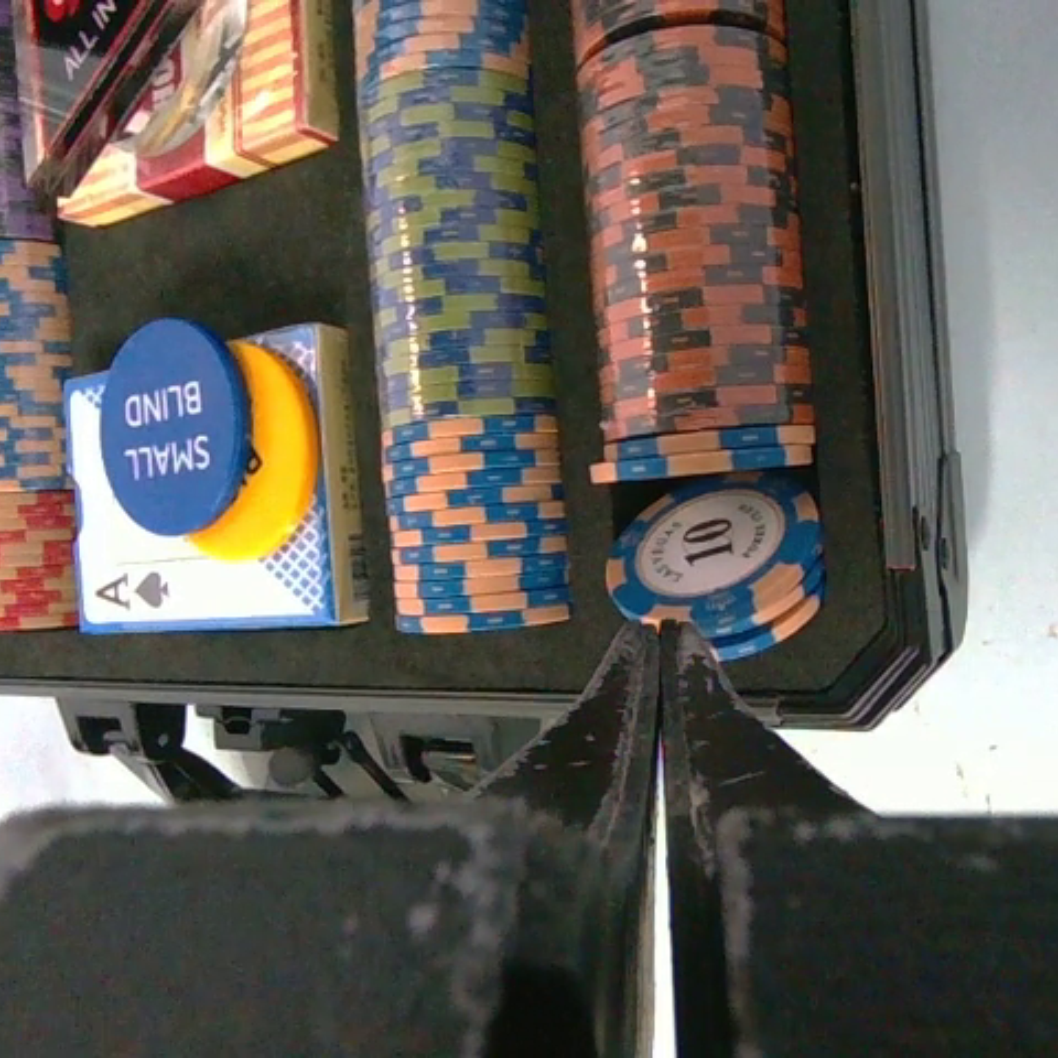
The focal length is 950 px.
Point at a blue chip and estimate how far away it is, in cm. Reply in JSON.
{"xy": [173, 435], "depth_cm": 21.0}
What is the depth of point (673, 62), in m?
0.154
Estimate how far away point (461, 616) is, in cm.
17.7
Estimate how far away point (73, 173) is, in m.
0.220
